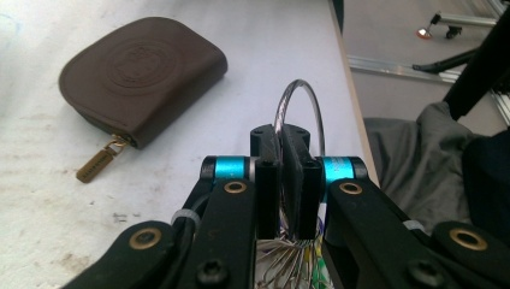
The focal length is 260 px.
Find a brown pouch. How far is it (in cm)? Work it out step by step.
Location: (141, 75)
Opposite edges: (88, 121), (189, 29)
Span in pixels = √((189 - 88)² + (121 - 29)²) = 137 px
Physical span ≈ 10.3 cm
Depth = focal length · physical span / span in pixels = 260 · 10.3 / 137 = 19.5 cm
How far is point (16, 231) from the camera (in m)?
0.149
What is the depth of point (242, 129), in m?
0.199
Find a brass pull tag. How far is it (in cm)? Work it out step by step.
Location: (100, 160)
Opposite edges: (80, 180), (122, 138)
Span in pixels = √((122 - 80)² + (180 - 138)²) = 59 px
Physical span ≈ 3.6 cm
Depth = focal length · physical span / span in pixels = 260 · 3.6 / 59 = 15.9 cm
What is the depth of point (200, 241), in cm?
5.6
